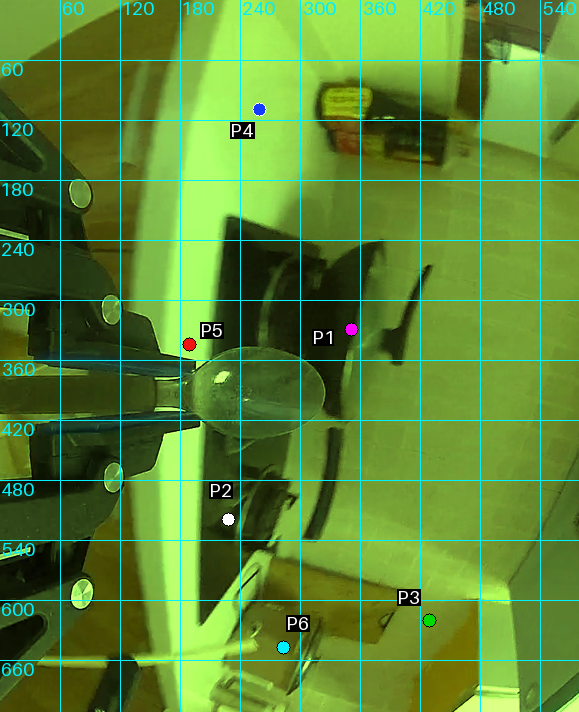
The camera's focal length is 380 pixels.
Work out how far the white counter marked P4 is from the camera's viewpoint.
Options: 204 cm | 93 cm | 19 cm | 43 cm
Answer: 43 cm
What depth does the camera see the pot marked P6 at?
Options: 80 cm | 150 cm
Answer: 80 cm
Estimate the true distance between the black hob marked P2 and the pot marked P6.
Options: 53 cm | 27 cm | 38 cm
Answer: 53 cm
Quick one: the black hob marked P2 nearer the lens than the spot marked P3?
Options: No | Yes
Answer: Yes
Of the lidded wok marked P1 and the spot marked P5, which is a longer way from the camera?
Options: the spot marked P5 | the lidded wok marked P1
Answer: the lidded wok marked P1
